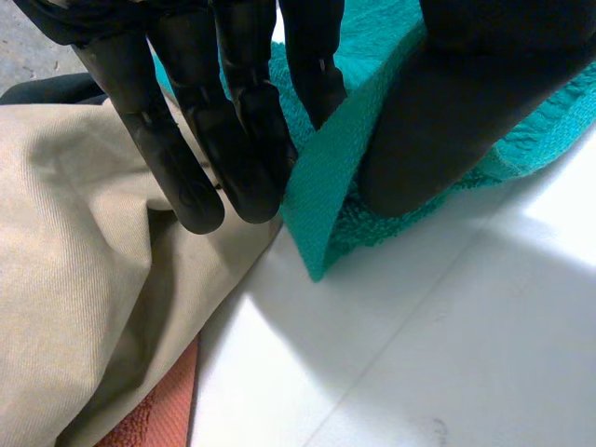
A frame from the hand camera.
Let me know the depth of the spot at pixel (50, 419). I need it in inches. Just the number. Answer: 4.1
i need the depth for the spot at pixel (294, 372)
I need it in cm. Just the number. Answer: 12.6
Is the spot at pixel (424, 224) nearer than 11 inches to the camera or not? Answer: Yes.
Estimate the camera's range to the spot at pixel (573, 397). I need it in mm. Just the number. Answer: 83
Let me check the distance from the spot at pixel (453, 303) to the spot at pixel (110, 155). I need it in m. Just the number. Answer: 0.144
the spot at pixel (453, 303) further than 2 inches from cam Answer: Yes.
